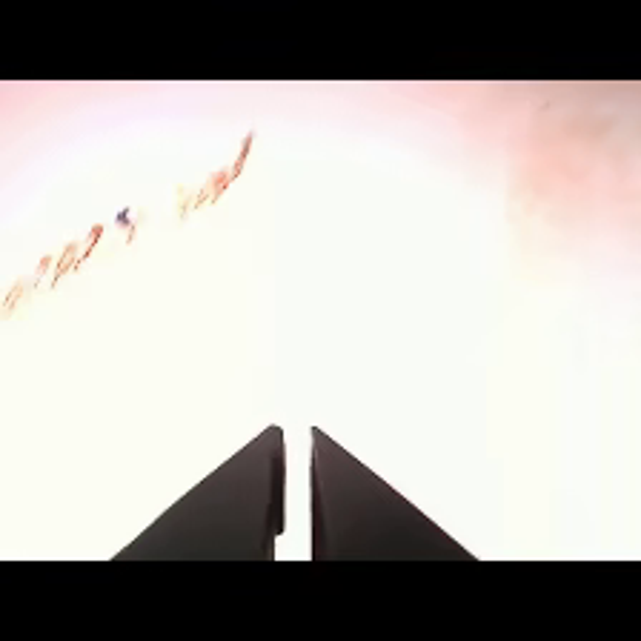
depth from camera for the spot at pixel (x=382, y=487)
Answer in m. 0.132 m
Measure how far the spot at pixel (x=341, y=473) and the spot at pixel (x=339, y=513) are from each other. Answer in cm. 2.1 cm
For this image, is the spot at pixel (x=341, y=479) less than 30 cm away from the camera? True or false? true
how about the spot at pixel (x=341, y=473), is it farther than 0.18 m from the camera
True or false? false
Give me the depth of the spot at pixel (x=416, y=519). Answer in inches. 4.6 in
